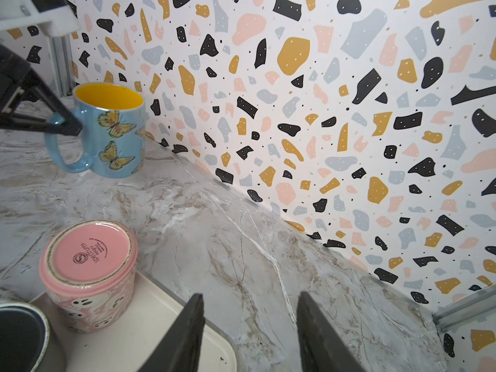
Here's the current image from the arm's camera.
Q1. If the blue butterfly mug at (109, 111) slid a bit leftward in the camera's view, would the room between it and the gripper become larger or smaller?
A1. Larger.

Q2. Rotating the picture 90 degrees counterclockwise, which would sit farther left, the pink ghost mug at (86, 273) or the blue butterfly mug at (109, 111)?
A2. The blue butterfly mug.

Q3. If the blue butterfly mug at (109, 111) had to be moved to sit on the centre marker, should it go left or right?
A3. Right.

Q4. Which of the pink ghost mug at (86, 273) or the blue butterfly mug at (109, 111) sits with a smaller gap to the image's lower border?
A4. The pink ghost mug.

